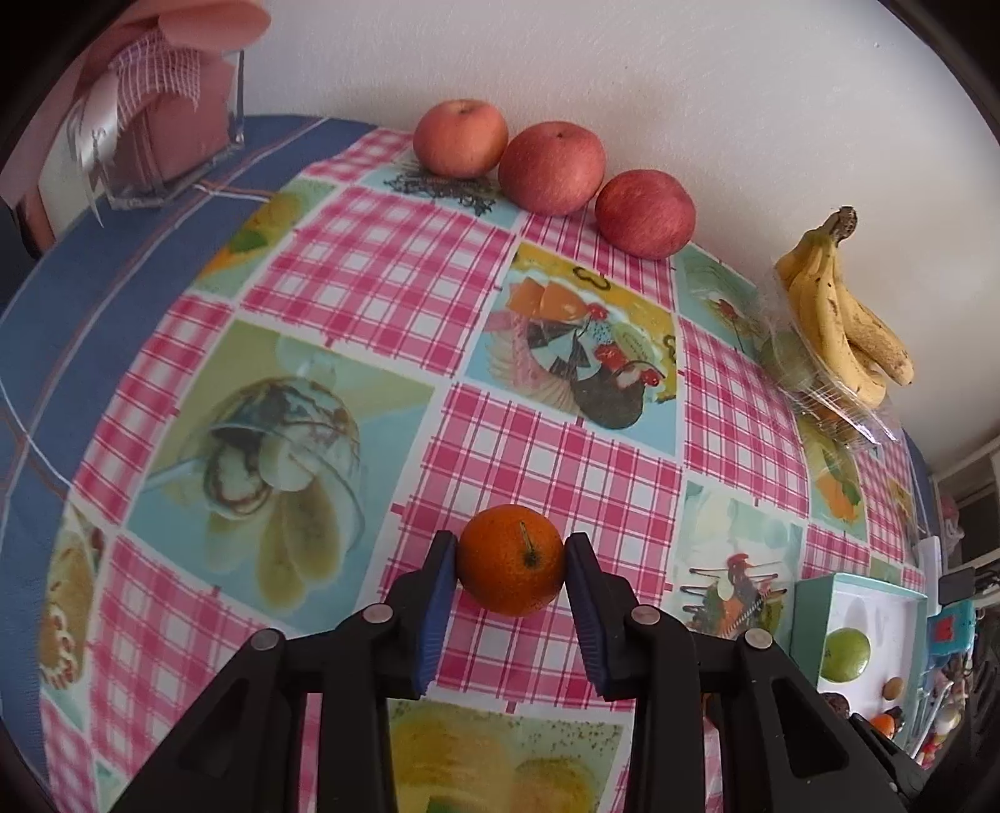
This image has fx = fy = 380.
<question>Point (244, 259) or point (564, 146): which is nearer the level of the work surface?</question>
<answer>point (244, 259)</answer>
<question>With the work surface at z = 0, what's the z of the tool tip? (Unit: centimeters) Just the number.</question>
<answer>1.9</answer>
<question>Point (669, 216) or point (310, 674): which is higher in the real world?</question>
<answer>point (310, 674)</answer>
